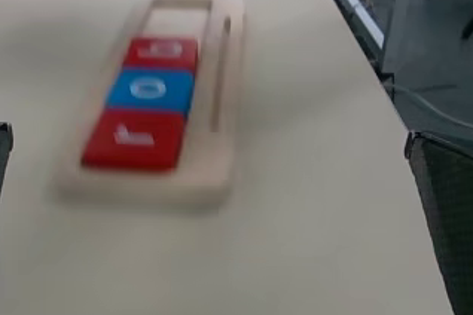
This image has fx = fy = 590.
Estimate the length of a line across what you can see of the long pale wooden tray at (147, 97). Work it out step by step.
Actual span: about 6.5 cm
Endpoints: (88, 92), (238, 105)
Span in pixels = sqrt((238 - 88)^2 + (105 - 92)^2) = 151 px
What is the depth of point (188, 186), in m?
0.21
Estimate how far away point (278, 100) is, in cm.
26.8
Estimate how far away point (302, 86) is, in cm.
27.7
